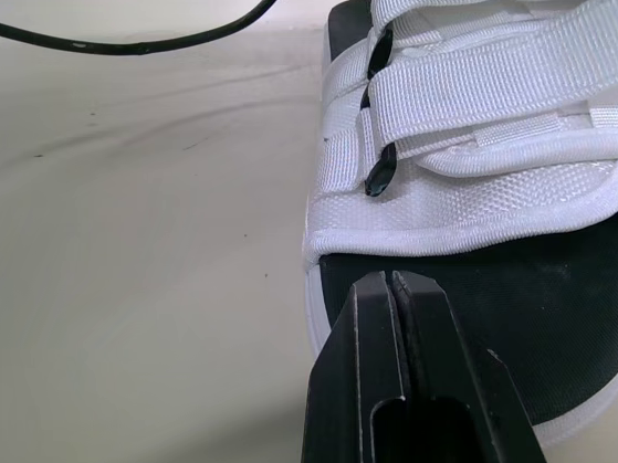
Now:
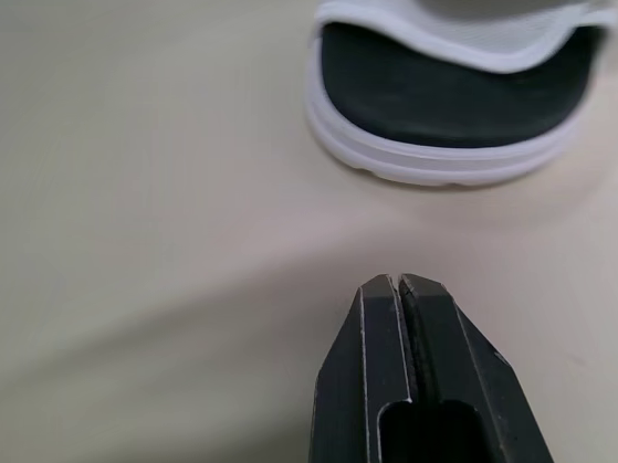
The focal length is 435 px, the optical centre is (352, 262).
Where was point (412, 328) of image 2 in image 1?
on the gripper
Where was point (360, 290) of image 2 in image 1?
on the gripper
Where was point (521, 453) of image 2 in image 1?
on the gripper
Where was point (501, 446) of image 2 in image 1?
on the gripper
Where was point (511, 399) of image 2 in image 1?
on the gripper
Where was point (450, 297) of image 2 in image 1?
on the gripper
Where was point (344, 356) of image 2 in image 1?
on the gripper
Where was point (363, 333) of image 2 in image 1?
on the gripper
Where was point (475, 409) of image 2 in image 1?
on the gripper
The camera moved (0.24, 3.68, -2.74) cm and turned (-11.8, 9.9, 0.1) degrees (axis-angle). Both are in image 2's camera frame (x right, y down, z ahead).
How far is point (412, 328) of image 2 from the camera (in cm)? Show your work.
Same point in image 1: it moves with the camera, so can't triangulate
Depth ~ 7.3 cm
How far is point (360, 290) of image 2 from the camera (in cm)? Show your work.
Same point in image 1: it moves with the camera, so can't triangulate
Depth ~ 8.4 cm
